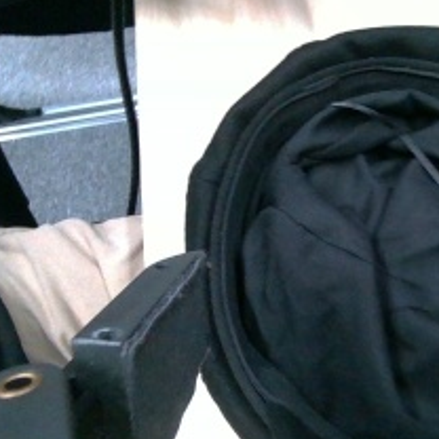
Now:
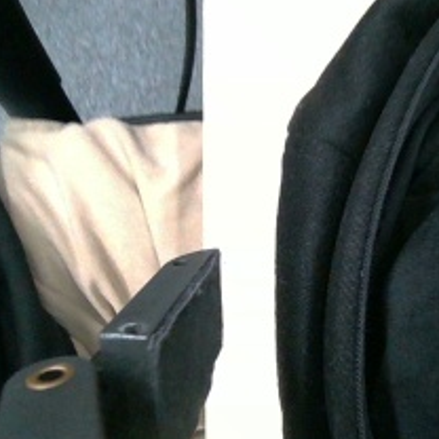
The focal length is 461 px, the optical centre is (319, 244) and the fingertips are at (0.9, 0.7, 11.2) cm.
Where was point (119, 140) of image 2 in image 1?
[81, 231]
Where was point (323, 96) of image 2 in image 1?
[205, 159]
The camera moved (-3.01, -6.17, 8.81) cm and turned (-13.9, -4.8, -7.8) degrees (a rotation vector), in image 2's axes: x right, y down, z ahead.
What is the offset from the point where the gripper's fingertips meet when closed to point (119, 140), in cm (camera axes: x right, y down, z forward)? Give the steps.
In image 1: (81, 231)
Lens distortion: small
With the camera's turn undone = (81, 231) rotated by (13.9, 4.8, 7.8) degrees = (130, 89)
Disparity in y = 89 - 140 = -51 px
Pixels from centre = 89 - 244 = -155 px
Depth = (focal length * move down - pixels from centre * move ahead) / disparity = (461 * (-6.17) - (-155) * 8.81) / (-51) = (-2844.37 - (-1365.55)) / (-51) = -1478.82 / (-51) = 29.0 cm
Right of the camera = (x - centre x) * depth / focal length = (119 - 319) * 29.0 / 461 = -12.6 cm
Down from the camera = (y - centre y) * depth / focal length = (140 - 244) * 29.0 / 461 = -6.5 cm
From the fingertips = (right, down, depth) - fingertips = (-12.6, -6.5, 29.0) - (0.9, 0.7, 11.2) = (-13.5, -7.2, 17.8) cm
Between the fingers? no
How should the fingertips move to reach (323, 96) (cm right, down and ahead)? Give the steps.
In image 1: (205, 159)
Lens distortion: small
With the camera's turn undone = (205, 159) rotated by (13.9, 4.8, 7.8) degrees = (259, 25)
Disparity in y = 25 - 96 = -71 px
Pixels from centre = 25 - 244 = -219 px
Depth = (focal length * move down - pixels from centre * move ahead) / disparity = (461 * (-6.17) - (-219) * 8.81) / (-71) = (-2844.37 - (-1929.39)) / (-71) = -914.98 / (-71) = 12.9 cm
Right of the camera = (x - centre x) * depth / focal length = (323 - 319) * 12.9 / 461 = 0.1 cm
Down from the camera = (y - centre y) * depth / focal length = (96 - 244) * 12.9 / 461 = -4.1 cm
From the fingertips = (right, down, depth) - fingertips = (0.1, -4.1, 12.9) - (0.9, 0.7, 11.2) = (-0.8, -4.8, 1.7) cm
Between the fingers? no
